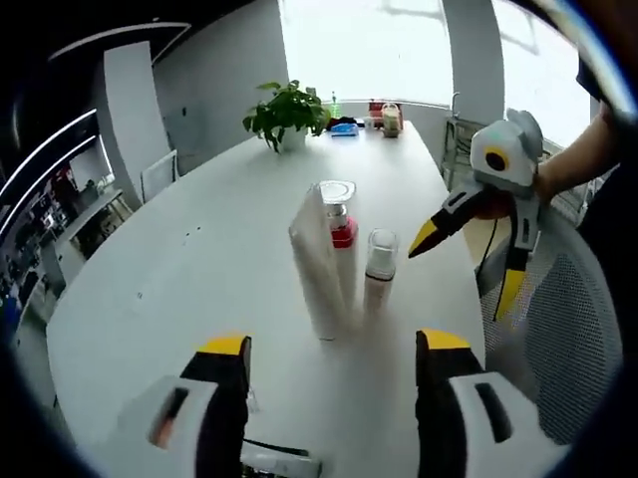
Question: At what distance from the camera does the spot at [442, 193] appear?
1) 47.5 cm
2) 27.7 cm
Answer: 1

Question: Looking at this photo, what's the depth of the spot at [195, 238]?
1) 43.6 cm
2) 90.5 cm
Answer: 1

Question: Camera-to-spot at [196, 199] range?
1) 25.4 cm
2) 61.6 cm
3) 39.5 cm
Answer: 2

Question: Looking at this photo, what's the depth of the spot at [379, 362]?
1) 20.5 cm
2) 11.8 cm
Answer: 1

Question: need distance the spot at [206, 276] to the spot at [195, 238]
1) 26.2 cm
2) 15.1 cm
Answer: 2

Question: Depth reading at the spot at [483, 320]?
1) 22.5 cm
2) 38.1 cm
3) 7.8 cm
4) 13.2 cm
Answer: 1

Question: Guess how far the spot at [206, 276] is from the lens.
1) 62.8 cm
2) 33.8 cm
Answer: 2

